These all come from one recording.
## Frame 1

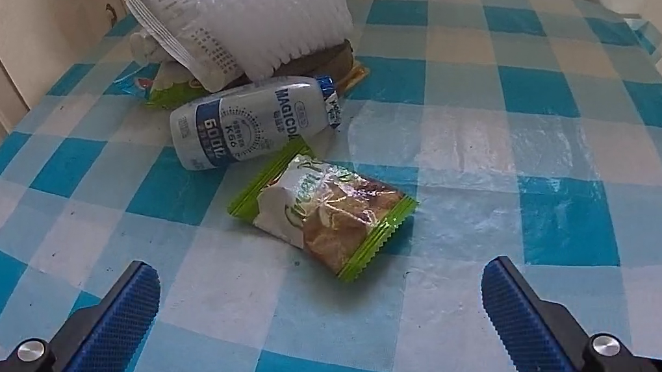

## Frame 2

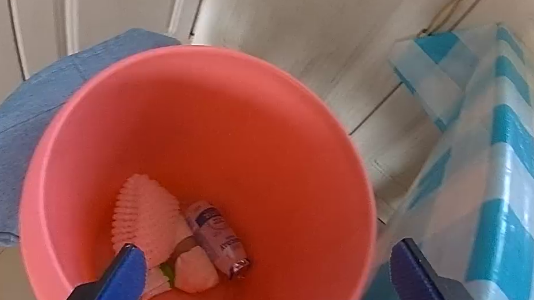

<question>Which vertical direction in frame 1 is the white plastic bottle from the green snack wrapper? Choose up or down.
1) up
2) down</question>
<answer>1</answer>
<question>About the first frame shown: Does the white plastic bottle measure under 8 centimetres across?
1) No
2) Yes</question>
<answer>2</answer>
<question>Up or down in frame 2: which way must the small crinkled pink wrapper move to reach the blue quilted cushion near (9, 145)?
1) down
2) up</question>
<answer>2</answer>
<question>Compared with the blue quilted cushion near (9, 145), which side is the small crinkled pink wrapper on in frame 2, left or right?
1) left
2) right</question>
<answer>2</answer>
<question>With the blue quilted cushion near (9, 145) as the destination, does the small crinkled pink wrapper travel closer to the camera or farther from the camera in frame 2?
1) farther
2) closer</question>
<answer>2</answer>
